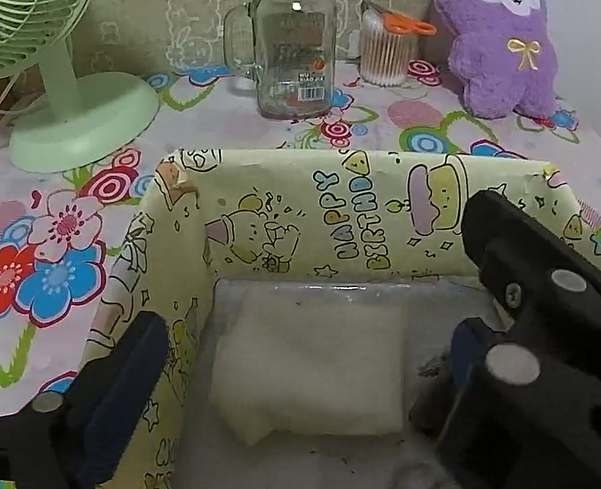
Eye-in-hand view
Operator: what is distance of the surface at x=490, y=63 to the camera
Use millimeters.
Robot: about 360 mm
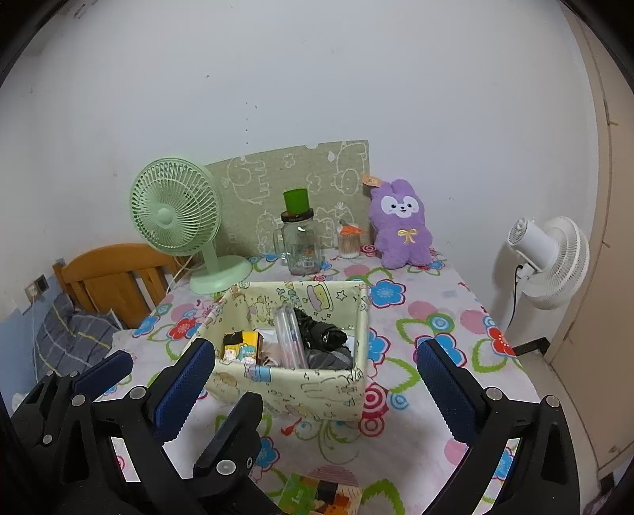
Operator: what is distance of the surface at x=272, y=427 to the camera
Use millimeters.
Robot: about 244 mm
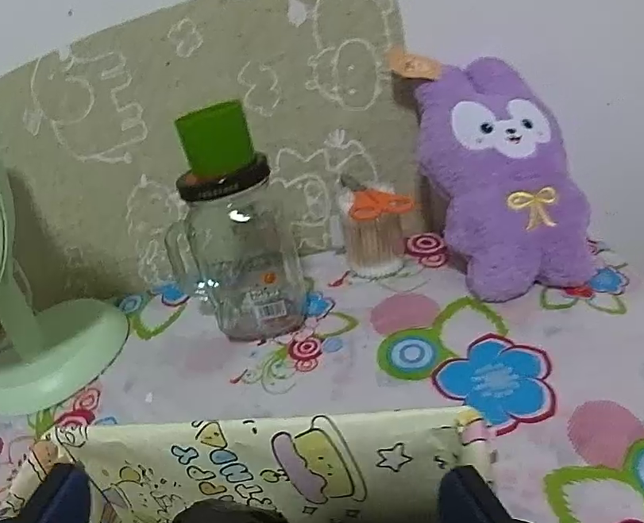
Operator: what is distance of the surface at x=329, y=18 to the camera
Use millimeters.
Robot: about 423 mm
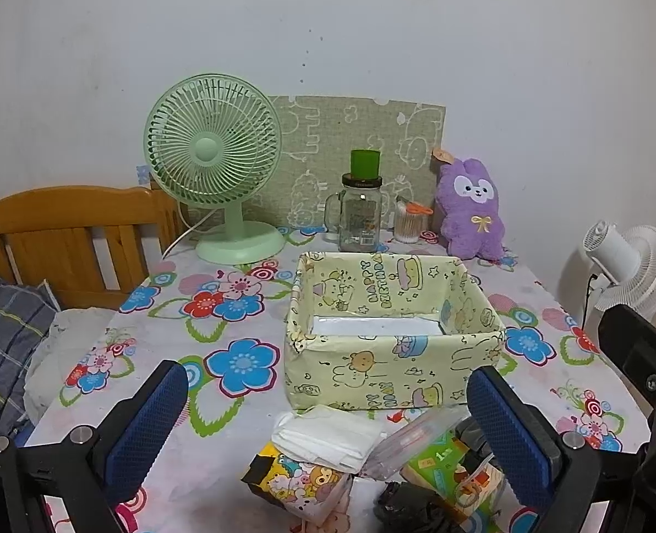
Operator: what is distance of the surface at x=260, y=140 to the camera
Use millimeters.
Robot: about 463 mm
